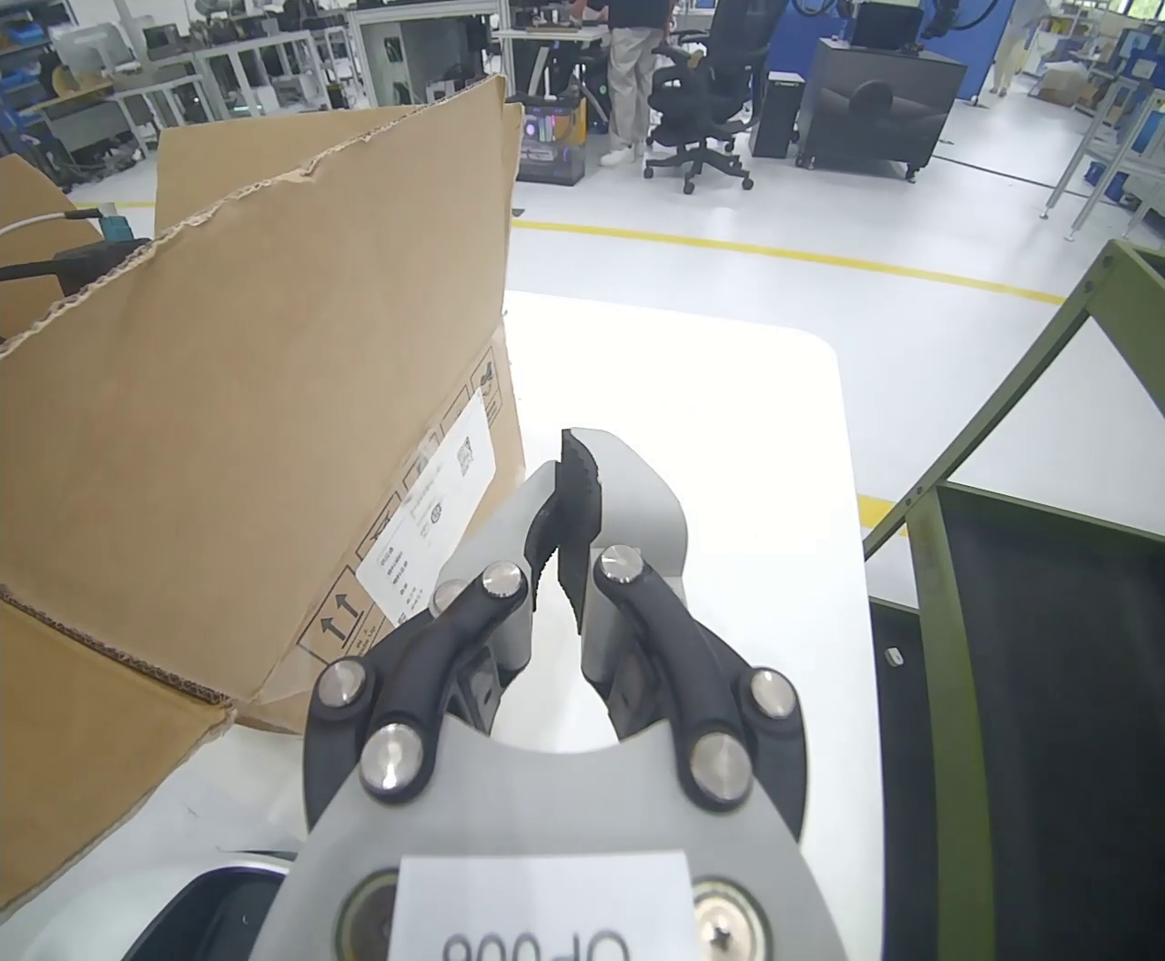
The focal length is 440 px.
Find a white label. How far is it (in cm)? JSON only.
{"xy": [601, 905], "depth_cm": 4.5}
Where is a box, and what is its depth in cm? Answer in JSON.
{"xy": [216, 429], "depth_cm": 9.5}
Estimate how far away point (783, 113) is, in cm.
262.9
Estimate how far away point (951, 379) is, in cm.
146.9
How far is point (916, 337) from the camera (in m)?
1.63
